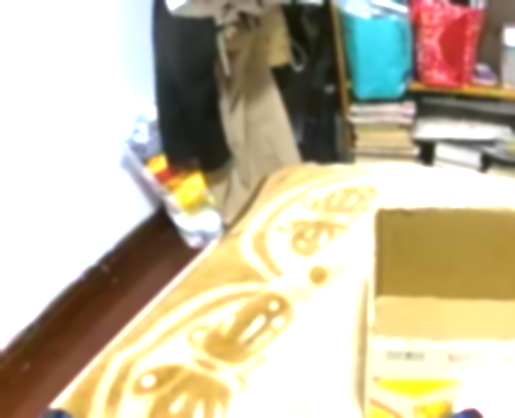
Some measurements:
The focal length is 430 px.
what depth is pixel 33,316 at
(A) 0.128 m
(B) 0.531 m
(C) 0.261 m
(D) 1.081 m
(D)

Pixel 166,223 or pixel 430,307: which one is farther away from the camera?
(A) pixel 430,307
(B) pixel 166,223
(B)

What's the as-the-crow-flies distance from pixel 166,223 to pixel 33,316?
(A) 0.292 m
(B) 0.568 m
(B)

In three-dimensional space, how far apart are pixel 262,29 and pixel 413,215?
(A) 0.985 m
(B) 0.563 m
(A)

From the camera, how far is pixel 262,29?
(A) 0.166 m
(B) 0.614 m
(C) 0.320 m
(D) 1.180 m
(D)

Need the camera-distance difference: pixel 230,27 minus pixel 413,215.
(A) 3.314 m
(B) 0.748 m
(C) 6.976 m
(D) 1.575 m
(B)

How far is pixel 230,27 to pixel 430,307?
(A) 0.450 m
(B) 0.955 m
(B)

